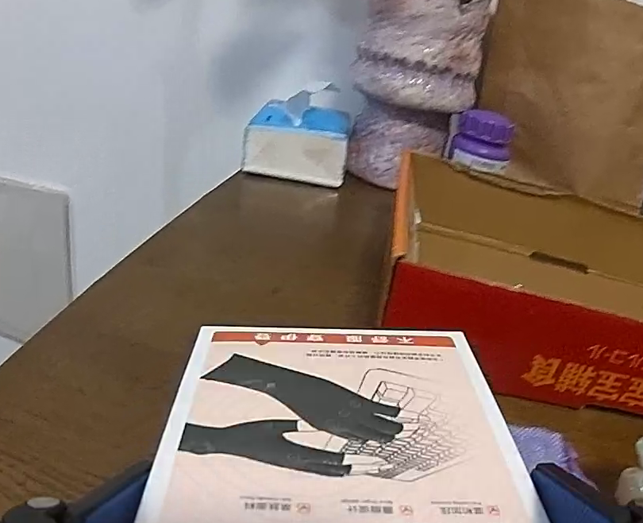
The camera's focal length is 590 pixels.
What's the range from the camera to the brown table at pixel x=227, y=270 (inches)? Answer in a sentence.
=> From the lens, the brown table at pixel x=227, y=270 is about 16.1 inches away.
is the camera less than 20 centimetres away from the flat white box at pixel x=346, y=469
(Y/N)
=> Y
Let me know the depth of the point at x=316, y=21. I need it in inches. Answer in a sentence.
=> The point at x=316, y=21 appears at a camera distance of 26.7 inches.
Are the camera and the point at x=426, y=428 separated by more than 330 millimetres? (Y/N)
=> N
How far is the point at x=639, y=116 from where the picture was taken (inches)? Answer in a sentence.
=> Along the camera's viewing axis, the point at x=639, y=116 is 21.5 inches out.
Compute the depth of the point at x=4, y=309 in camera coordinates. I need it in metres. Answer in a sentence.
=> Looking through the camera, the point at x=4, y=309 is about 1.003 metres away.
